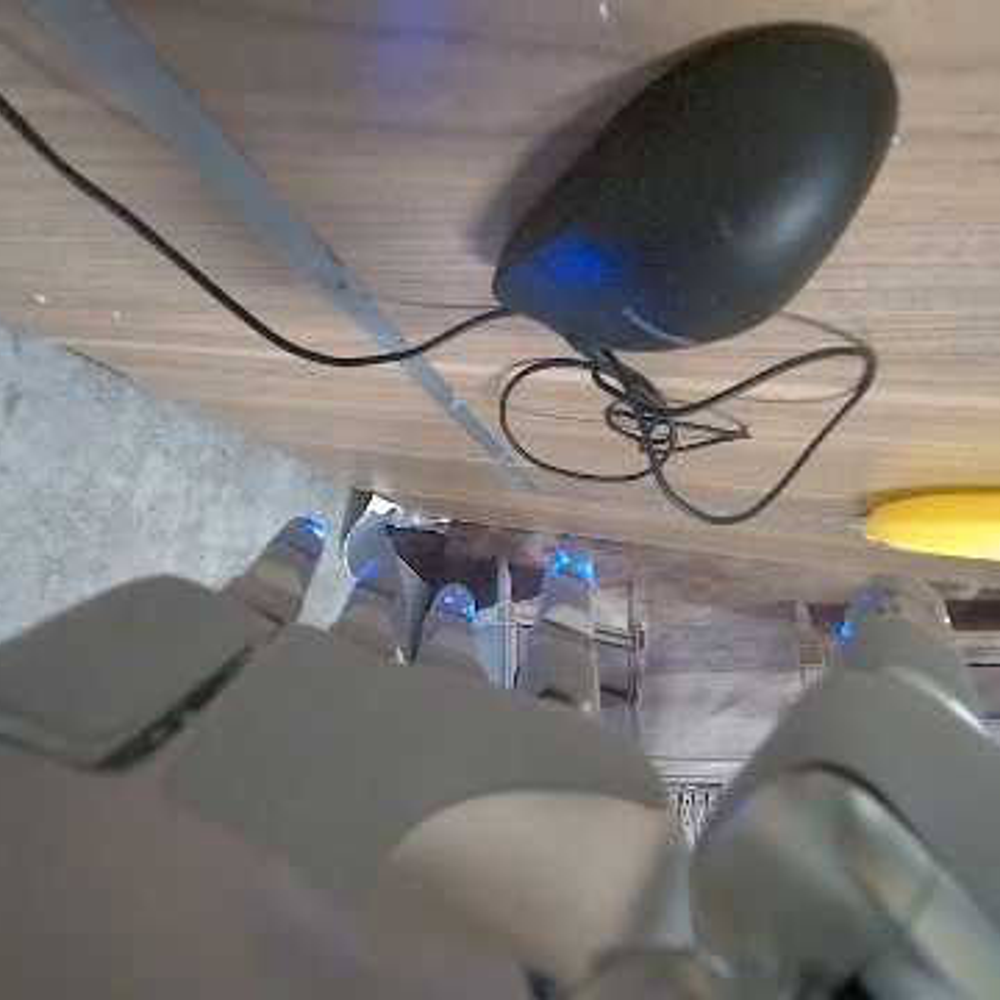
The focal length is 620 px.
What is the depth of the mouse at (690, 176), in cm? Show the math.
Actual size ≈ 4.7 cm
Opposite edges: (618, 111), (804, 279)
Size in the image = √((804 − 618)² + (279 − 111)²) = 251 px
Depth = focal length × actual size / size in the image = 620 × 4.7 / 251 = 11.6 cm
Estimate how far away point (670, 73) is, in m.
0.112
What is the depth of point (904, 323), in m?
0.189
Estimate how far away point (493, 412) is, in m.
0.338
